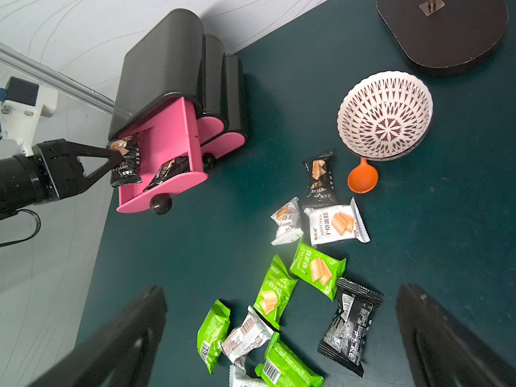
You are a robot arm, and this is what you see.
Depth of the orange spoon from the viewer (inches)?
~13.8 inches

How far back from the lens is the patterned bowl (inches)?
~13.9 inches

Could you work out the distance between the black cookie packet near column 340, row 346 and the orange spoon near column 362, row 180 (inches)?
~7.7 inches

